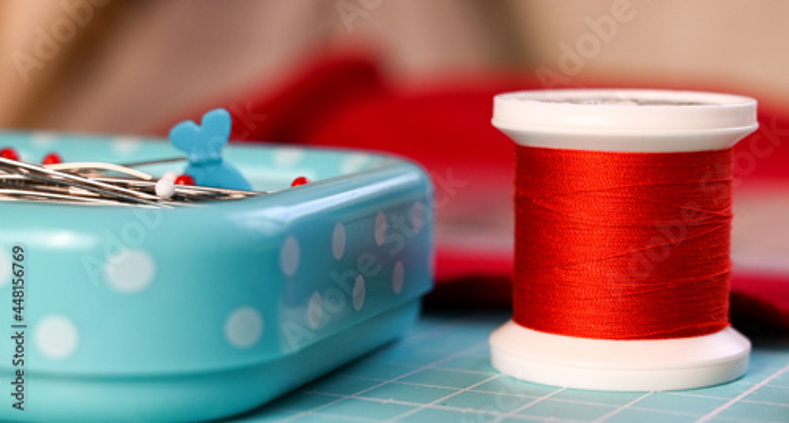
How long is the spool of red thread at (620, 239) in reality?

1.2 inches

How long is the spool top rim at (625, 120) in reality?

1.1 inches

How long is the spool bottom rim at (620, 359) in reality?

1.0 inches

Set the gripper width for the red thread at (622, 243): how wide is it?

0.9 inches

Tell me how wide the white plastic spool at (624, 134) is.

1.0 inches

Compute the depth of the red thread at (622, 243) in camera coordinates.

7.7 inches

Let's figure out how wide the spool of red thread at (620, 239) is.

0.9 inches

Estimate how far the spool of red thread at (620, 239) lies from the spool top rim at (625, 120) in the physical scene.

0.5 inches

